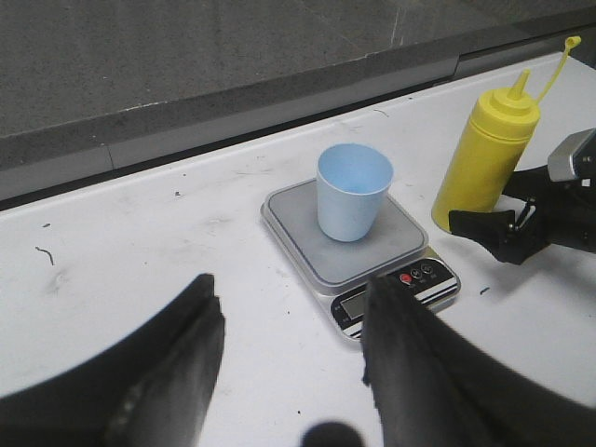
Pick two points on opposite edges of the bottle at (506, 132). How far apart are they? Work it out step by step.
Real span ≈ 6.1 cm
Opposite edges: (471, 114), (528, 143)
Apparent span = √((528 - 471)² + (143 - 114)²) = 64 px
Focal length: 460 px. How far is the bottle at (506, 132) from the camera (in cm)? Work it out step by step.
Depth = focal length × real span / apparent span = 460 × 6.1 / 64 = 43.8 cm
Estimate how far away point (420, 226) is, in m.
0.503
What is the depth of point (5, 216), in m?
0.524
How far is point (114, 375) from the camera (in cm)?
6.8
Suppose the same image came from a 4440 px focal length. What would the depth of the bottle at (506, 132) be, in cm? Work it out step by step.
Depth = focal length × real span / apparent span = 4440 × 6.1 / 64 = 423.2 cm
